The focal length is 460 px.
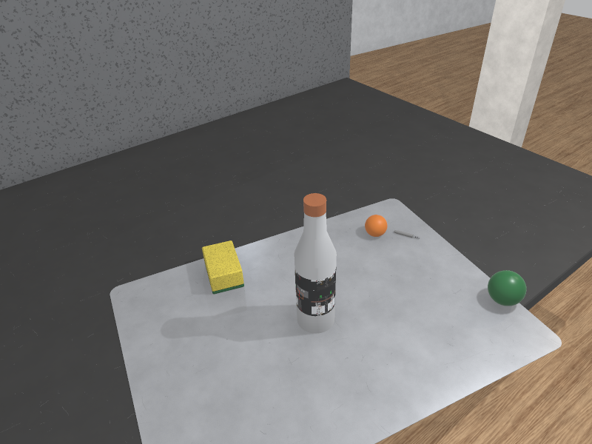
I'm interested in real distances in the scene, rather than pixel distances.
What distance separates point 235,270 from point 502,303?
1.415 feet

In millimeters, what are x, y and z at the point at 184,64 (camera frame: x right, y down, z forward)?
(-289, -408, 1206)

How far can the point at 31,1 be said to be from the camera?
0.945 m

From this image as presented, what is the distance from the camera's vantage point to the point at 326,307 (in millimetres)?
689

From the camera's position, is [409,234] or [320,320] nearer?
[320,320]

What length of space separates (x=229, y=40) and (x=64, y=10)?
409 millimetres

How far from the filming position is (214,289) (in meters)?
0.784

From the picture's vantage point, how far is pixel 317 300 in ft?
2.212

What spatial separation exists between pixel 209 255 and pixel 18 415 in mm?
352

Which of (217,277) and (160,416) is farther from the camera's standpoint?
(217,277)

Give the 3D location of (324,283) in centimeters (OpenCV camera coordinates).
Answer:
(4.0, 8.6, 65.6)

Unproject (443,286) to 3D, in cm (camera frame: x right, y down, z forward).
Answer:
(25.1, 10.9, 79.1)

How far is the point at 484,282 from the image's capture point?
0.795 m

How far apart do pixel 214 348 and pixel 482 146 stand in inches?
33.47

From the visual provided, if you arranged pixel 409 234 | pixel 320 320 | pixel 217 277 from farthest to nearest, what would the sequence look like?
1. pixel 409 234
2. pixel 217 277
3. pixel 320 320

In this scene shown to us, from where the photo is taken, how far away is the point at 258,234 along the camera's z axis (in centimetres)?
91.9

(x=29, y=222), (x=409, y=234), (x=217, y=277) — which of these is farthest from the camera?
(x=29, y=222)

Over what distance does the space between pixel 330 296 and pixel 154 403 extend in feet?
0.932

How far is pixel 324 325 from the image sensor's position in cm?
71.2

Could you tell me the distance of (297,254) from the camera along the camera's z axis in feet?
2.117

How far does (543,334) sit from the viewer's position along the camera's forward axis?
705mm

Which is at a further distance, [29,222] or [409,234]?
[29,222]

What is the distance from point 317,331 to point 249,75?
2.878 feet
